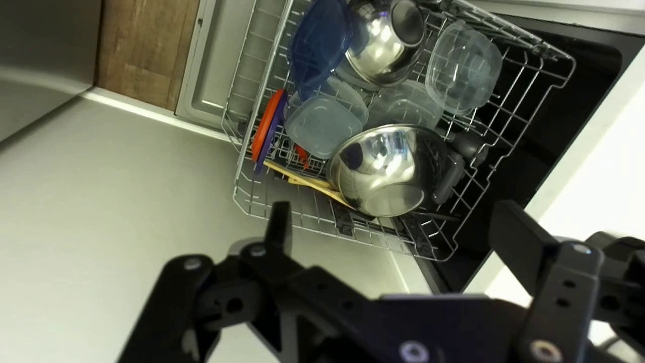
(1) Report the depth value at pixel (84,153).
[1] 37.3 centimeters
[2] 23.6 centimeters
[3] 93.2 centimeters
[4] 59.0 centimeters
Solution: [3] 93.2 centimeters
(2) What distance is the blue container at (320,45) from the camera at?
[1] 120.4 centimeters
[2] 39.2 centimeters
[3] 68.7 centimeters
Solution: [3] 68.7 centimeters
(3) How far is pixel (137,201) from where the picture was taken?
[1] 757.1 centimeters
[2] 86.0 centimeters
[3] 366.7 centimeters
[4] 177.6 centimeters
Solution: [2] 86.0 centimeters
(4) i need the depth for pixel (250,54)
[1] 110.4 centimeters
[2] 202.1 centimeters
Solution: [1] 110.4 centimeters
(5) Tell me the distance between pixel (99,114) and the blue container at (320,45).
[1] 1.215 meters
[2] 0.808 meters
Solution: [2] 0.808 meters
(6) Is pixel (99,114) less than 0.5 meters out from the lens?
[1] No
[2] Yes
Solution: [1] No
